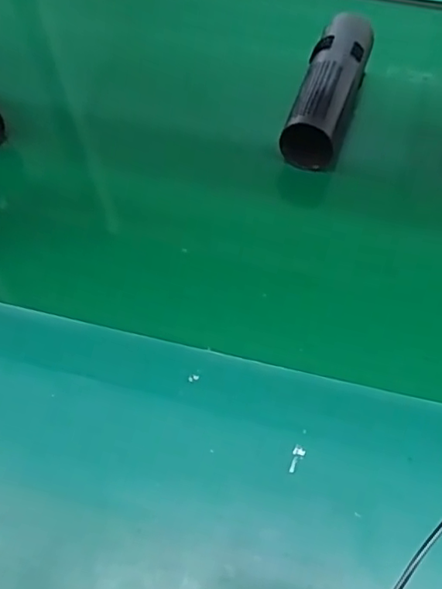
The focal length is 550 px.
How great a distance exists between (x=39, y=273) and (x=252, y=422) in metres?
0.363

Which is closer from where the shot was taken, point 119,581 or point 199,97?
point 119,581

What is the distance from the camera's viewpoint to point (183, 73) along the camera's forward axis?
80.9 centimetres

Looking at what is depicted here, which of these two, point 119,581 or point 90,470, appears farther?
point 90,470

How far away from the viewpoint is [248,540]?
0.380 meters

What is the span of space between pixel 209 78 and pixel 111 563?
0.643 metres

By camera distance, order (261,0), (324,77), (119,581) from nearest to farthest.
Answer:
(119,581)
(324,77)
(261,0)

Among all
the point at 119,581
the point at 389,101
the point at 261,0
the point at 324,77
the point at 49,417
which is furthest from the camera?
the point at 261,0

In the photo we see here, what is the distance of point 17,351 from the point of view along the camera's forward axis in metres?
0.482

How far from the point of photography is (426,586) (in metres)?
0.358

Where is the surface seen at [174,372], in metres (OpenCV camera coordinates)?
(-0.039, 0.068, 0.463)

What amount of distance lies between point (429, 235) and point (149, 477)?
40.1cm

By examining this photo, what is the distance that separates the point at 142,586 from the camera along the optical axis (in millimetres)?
362

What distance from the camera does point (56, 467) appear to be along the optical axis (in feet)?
1.354

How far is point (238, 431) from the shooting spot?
0.431m

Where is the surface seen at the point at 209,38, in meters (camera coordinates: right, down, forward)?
(-0.014, -0.317, 0.792)

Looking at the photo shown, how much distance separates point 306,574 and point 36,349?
29.4 centimetres

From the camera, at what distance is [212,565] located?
371mm

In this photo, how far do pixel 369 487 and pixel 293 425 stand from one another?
7.7 centimetres

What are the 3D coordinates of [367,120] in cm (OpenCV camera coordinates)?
(16.2, -18.4, 65.3)

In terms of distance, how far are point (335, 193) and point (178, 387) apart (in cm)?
30.9

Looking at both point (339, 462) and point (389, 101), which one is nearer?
point (339, 462)

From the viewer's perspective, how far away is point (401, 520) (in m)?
0.383
